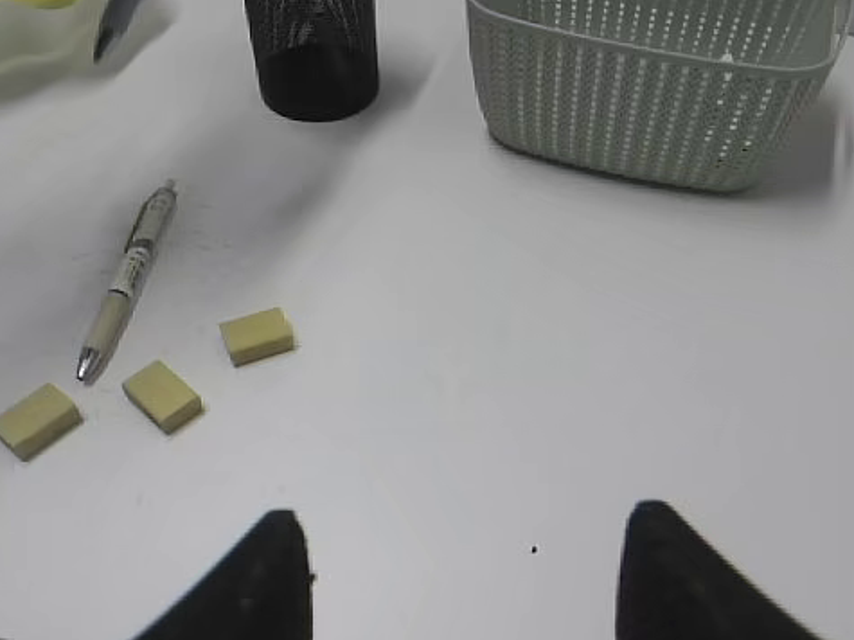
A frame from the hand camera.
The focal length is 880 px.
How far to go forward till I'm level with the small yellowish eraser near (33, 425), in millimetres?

around 249 mm

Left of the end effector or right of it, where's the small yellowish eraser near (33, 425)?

left

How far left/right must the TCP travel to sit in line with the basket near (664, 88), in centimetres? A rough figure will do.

right: 11 cm

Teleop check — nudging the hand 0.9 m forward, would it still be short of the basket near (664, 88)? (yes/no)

no

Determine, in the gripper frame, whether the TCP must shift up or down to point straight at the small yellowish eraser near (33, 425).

down

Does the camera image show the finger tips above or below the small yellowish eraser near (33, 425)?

below

